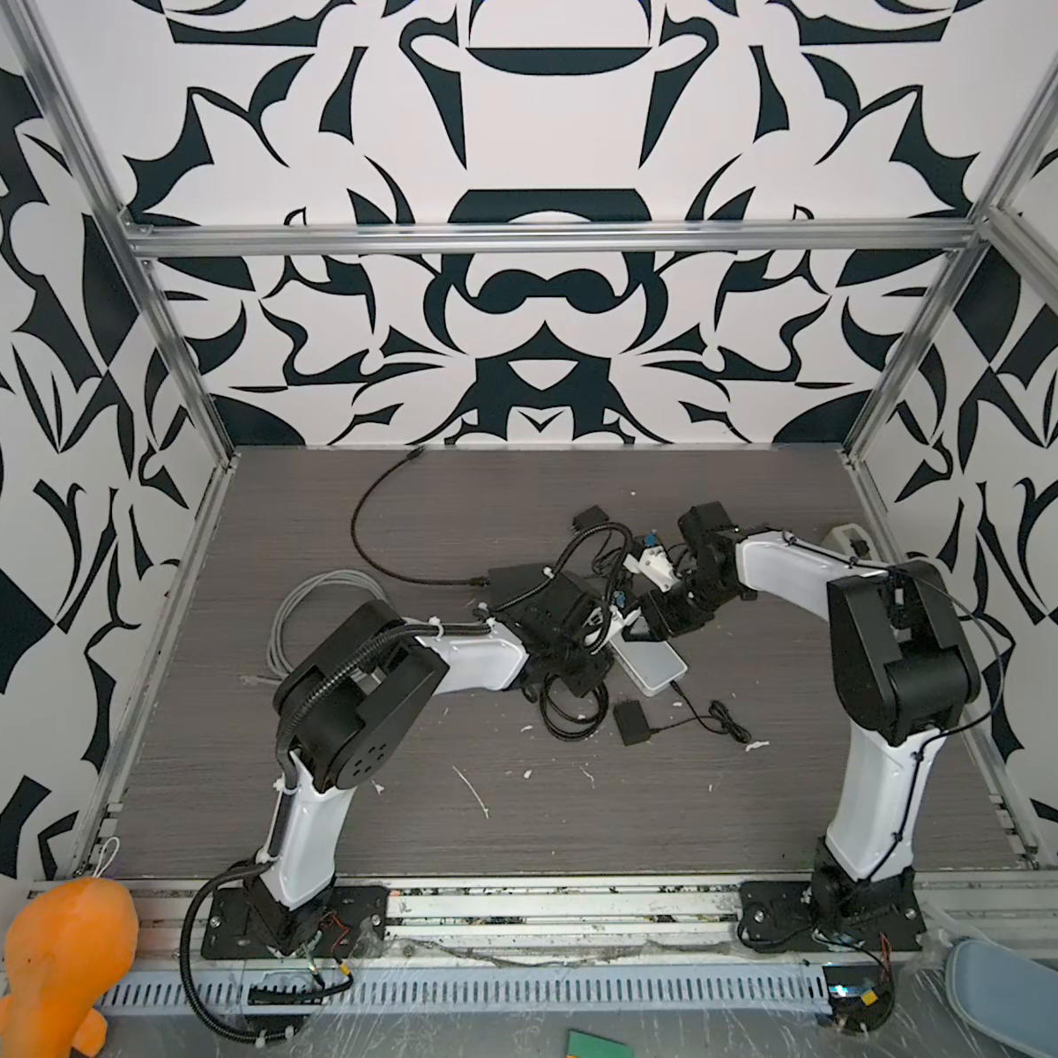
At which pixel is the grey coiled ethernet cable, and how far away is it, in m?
(292, 598), 1.016 m
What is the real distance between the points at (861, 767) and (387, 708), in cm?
43.1
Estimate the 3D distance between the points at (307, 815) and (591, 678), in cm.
41.0
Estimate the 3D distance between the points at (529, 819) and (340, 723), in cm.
42.1
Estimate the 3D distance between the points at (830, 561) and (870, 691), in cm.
13.5
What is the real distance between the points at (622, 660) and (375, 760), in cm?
48.8
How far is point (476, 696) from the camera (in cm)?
93.5
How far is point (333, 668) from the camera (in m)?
0.540
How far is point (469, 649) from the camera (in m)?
0.615
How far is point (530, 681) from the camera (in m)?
0.735
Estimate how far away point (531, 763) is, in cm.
87.3
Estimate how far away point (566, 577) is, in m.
0.787
